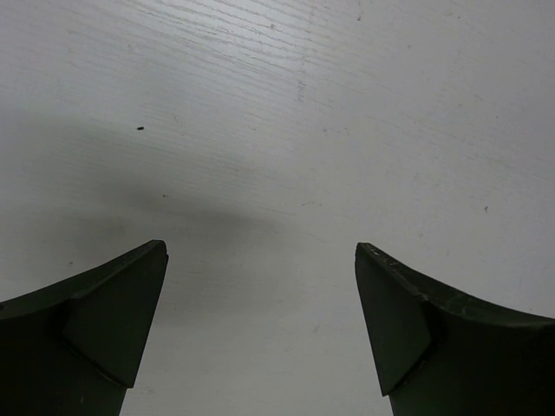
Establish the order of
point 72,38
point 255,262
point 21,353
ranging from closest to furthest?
point 21,353 < point 72,38 < point 255,262

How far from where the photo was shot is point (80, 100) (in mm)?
189

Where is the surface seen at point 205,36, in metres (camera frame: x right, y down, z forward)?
(-0.038, -0.101, 0.196)

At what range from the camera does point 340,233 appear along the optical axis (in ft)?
0.88

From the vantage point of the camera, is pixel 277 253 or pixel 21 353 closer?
pixel 21 353

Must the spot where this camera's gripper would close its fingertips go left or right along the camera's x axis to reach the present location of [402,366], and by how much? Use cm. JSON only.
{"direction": "right", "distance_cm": 4.2}

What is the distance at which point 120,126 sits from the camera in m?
0.20

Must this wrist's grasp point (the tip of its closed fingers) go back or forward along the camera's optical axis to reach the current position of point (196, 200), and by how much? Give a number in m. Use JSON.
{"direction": "forward", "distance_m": 0.077}

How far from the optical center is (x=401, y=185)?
0.27 metres

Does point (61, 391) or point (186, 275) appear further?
point (186, 275)

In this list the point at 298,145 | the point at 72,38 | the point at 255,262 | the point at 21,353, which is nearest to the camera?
the point at 21,353

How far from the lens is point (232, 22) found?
0.647 feet

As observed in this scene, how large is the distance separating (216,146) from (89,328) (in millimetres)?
148

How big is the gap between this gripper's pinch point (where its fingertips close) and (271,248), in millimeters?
106

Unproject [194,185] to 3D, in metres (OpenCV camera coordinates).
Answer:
(-0.050, -0.017, 0.223)

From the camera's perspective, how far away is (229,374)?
0.28 meters

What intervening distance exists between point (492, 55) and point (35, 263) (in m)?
0.35

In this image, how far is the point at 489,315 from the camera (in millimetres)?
69

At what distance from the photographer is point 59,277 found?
0.22 meters

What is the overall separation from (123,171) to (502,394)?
8.12 inches

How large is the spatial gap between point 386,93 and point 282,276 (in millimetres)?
155

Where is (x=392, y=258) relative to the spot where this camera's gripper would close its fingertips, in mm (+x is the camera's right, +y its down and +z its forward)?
(48, 0, -29)

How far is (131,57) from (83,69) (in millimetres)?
26

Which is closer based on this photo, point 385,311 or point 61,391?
point 61,391

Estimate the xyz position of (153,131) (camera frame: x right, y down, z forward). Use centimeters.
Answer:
(-7.1, -4.8, 20.5)

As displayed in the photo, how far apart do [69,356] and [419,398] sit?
8.7 centimetres

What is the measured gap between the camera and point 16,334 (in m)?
0.07
